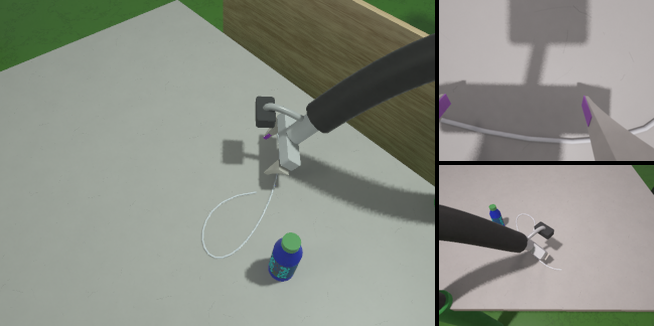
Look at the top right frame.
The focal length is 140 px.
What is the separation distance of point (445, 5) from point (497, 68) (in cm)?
7.2

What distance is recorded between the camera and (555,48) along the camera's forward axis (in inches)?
4.79

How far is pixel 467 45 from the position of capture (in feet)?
0.398

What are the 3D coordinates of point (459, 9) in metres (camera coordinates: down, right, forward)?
(-0.062, -0.076, 0.122)

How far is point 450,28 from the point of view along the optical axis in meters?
0.122

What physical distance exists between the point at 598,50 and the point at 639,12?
0.164 ft

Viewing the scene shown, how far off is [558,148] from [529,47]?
0.304 ft

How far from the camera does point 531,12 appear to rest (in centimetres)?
12.3

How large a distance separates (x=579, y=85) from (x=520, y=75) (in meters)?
0.052

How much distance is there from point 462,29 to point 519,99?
0.079m

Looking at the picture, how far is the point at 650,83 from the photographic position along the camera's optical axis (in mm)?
121

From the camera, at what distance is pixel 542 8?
0.123 m

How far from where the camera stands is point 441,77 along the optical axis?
0.394 feet

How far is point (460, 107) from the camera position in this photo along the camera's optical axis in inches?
4.70

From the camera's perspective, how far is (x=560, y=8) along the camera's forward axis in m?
0.123

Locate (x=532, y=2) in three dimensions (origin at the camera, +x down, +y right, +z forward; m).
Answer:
(-0.069, -0.012, 0.123)

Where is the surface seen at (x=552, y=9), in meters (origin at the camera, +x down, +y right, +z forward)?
(-0.062, 0.005, 0.123)
